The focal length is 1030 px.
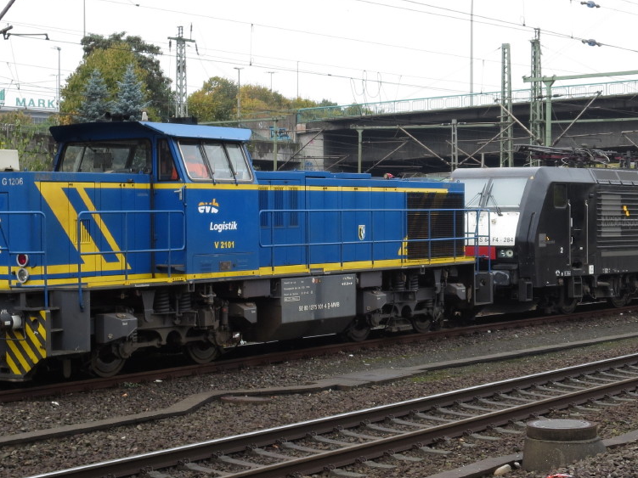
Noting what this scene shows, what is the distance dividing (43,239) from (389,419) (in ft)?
15.4

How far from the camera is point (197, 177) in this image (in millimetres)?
14038

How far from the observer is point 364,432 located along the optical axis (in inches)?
410

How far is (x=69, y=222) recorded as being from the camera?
12856mm

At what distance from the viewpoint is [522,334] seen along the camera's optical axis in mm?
18769

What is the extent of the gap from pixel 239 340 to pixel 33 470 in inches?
263

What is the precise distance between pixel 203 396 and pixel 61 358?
2336 millimetres

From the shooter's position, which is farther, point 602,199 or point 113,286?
point 602,199

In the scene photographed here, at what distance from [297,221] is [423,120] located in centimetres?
4253

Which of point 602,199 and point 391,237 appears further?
point 602,199

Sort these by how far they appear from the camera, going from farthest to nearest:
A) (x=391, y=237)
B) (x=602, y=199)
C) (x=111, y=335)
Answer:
1. (x=602, y=199)
2. (x=391, y=237)
3. (x=111, y=335)

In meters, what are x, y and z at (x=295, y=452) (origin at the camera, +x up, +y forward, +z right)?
(-1.97, 9.55, -0.22)

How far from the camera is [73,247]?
42.2 feet

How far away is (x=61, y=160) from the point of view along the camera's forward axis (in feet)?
46.3

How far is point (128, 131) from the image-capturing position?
13841mm

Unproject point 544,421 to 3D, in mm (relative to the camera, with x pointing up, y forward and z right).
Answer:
(-1633, 9220, 2021)

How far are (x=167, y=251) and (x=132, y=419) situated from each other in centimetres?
343

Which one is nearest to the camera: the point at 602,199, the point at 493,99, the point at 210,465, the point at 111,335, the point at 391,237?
the point at 210,465

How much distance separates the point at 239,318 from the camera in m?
15.3

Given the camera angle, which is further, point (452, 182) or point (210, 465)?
point (452, 182)

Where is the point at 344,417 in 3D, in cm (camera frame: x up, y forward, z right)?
(-183, 1059, 26)

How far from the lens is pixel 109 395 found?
1248 centimetres

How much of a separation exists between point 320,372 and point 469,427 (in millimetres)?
4247
